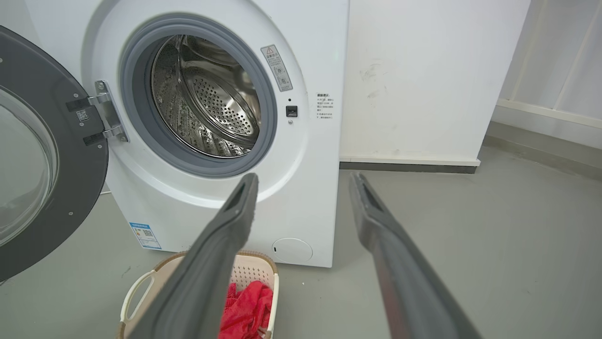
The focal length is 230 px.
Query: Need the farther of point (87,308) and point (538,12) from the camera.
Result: point (538,12)
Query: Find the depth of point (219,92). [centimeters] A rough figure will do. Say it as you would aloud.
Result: eighty-five centimetres
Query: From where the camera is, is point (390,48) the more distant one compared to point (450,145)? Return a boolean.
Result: false
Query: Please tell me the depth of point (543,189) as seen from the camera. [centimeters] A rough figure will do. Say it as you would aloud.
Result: ninety-nine centimetres
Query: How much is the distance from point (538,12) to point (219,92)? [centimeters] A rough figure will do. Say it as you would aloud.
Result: one hundred fifty-two centimetres
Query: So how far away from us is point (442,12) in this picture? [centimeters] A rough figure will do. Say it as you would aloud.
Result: eighty-one centimetres
